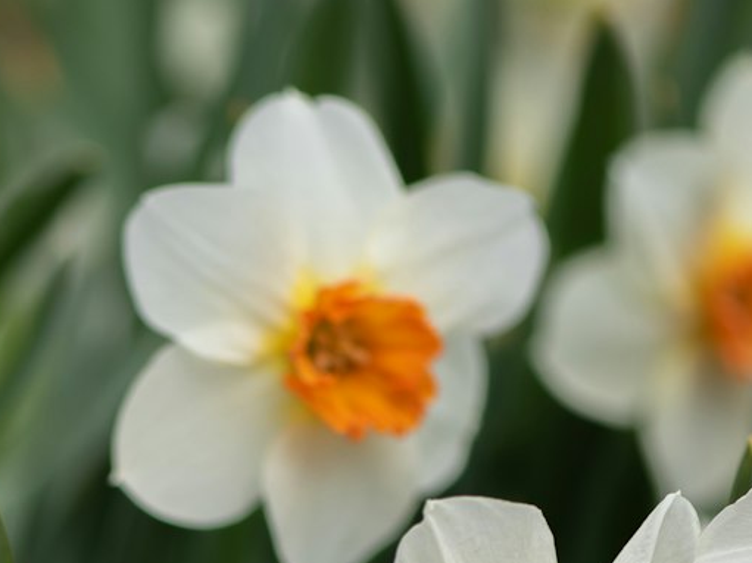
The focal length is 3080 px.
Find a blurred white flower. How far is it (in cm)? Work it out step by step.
Pixel: (317, 335)
Opposite edges: (220, 525), (387, 150)
Size in pixels = √((387 − 220)² + (525 − 150)²) = 411 px
Real size ≈ 6.5 cm
Distance from the camera = focal length × real size ÷ size in pixels = 3080 × 6.5 ÷ 411 = 48.7 cm
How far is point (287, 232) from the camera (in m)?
0.48
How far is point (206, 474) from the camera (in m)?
0.48
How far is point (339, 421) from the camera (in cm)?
47.4
